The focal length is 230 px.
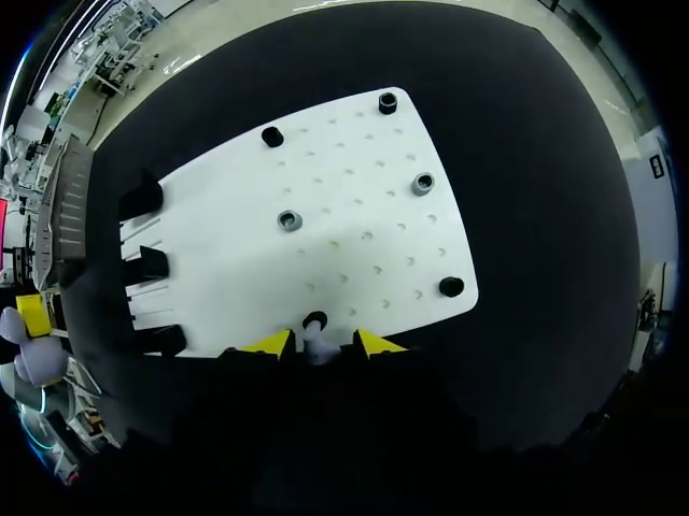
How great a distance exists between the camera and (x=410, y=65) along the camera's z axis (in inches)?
5.30

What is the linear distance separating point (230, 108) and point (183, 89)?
109 millimetres

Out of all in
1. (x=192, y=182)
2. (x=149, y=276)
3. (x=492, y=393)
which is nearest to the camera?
(x=492, y=393)

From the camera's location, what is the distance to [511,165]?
119 mm

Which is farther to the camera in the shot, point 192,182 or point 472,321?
point 192,182

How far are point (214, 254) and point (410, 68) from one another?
0.700 ft

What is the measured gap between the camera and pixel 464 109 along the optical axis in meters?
0.13

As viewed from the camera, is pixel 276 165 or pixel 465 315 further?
pixel 276 165

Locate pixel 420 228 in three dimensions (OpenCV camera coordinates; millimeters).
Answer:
(52, -13, 127)

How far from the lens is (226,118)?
0.510ft

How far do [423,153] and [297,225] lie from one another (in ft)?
0.30

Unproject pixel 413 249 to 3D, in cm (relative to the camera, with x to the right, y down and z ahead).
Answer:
(4.8, -0.1, 12.7)

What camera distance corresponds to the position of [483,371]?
115 millimetres

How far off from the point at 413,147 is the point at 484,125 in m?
0.07

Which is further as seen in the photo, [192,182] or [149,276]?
[192,182]

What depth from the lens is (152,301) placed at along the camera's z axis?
155 mm

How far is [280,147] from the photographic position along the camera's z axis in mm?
143

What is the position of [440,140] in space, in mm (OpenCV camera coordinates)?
(74, -76, 129)

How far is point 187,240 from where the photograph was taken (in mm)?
150

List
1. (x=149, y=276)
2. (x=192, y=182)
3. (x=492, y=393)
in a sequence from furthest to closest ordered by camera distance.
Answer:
(x=192, y=182) → (x=149, y=276) → (x=492, y=393)

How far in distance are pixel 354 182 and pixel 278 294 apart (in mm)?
83

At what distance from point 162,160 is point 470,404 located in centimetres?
34.0

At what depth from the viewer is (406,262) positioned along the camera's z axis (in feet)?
0.42
